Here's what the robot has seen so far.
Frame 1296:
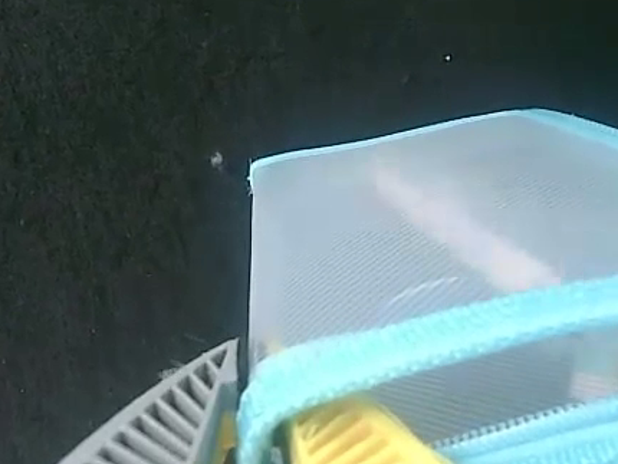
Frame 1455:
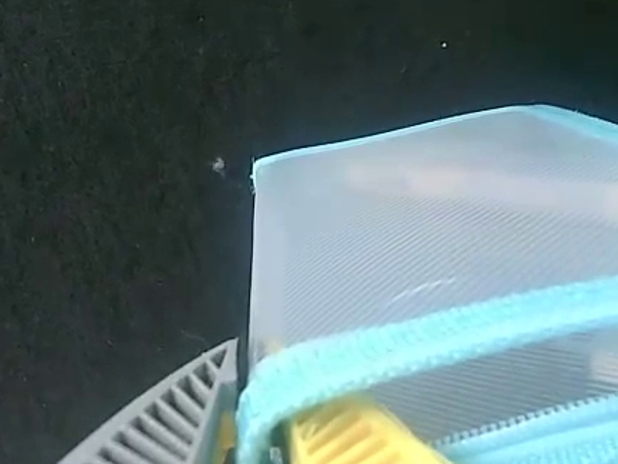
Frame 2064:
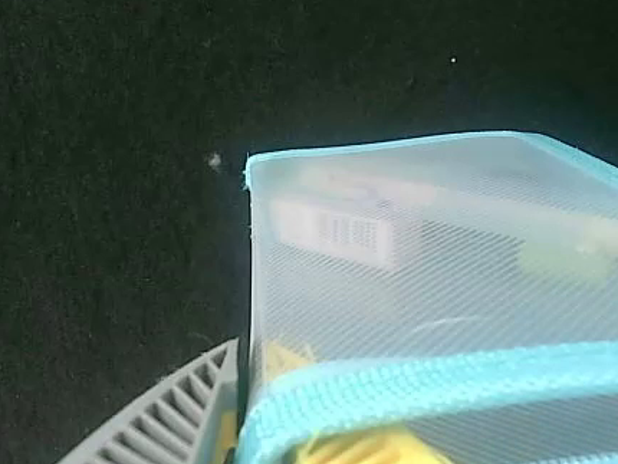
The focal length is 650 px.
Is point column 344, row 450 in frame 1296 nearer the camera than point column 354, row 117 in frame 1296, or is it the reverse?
point column 344, row 450 in frame 1296

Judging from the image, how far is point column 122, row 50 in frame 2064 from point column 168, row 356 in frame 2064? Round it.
11 cm

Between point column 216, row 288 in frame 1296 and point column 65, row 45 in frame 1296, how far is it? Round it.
10 cm

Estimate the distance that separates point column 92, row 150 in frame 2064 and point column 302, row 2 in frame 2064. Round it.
8 cm

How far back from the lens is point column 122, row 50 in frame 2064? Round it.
22 cm

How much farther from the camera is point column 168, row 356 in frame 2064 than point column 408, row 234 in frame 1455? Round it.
4 cm

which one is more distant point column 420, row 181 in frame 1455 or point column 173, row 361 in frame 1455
point column 173, row 361 in frame 1455

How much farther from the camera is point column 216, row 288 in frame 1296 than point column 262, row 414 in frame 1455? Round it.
14 cm

